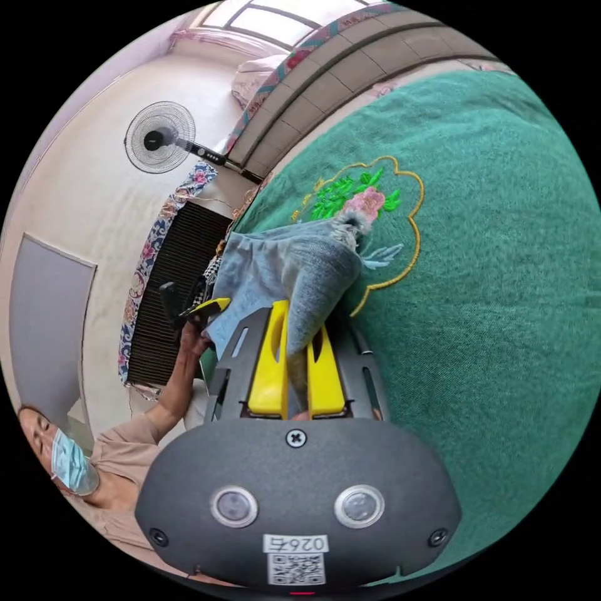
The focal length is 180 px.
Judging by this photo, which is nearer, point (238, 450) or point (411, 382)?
point (238, 450)

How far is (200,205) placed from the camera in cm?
105.2

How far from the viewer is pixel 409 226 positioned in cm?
13.0

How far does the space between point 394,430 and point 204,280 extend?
0.88 meters

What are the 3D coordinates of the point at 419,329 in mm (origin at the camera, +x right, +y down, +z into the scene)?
(84, 17, 109)

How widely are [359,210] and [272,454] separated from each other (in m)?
0.23

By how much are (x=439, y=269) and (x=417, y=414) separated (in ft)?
0.34

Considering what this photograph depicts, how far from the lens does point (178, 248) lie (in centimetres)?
100.2

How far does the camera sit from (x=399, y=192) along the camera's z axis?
5.59 inches

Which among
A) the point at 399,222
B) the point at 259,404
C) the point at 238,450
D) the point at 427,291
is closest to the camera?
the point at 238,450

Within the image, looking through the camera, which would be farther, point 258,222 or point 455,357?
point 258,222

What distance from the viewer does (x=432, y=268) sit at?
0.355 ft

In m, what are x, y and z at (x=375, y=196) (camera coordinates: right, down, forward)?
(0.085, -0.126, 0.170)

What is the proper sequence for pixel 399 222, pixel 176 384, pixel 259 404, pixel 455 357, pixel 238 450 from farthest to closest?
pixel 176 384
pixel 399 222
pixel 455 357
pixel 259 404
pixel 238 450

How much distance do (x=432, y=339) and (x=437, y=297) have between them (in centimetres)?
3.0

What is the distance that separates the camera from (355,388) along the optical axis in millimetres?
65

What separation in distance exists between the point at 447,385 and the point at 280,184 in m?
0.57

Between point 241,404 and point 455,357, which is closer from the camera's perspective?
point 241,404

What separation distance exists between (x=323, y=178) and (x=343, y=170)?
53mm

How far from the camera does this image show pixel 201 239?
1.10 m

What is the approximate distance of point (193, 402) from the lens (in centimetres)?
45.7

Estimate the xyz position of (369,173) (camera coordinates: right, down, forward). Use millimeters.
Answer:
(90, -176, 186)

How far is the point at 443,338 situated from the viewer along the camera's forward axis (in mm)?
93
